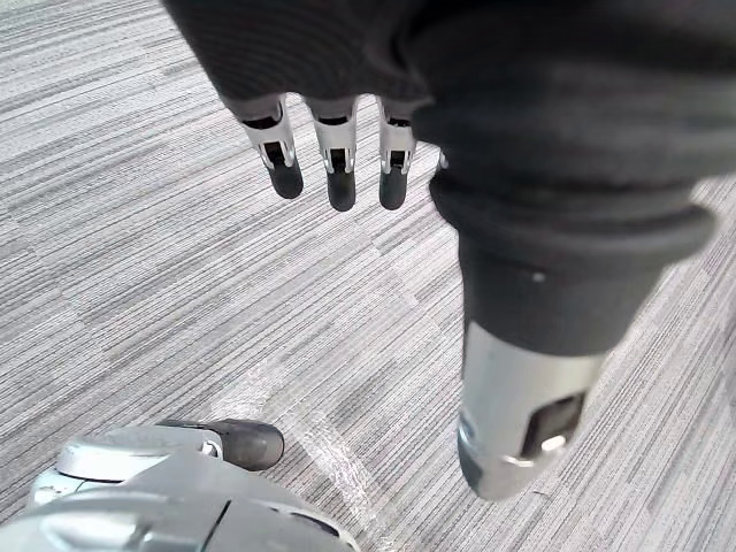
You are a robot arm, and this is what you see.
- the spot at pixel x=201, y=109 camera depth: 0.634 m.
- measured depth of the spot at pixel x=127, y=91: 0.607 m.
- viewer distance to the spot at pixel x=567, y=372: 0.078 m.
- the spot at pixel x=206, y=138 z distance from camera: 0.621 m.
- point-to-point distance the spot at pixel x=206, y=138–the spot at pixel x=201, y=109: 0.062 m.
- the spot at pixel x=191, y=376 depth estimate: 0.513 m.
- the spot at pixel x=153, y=184 camera range: 0.574 m.
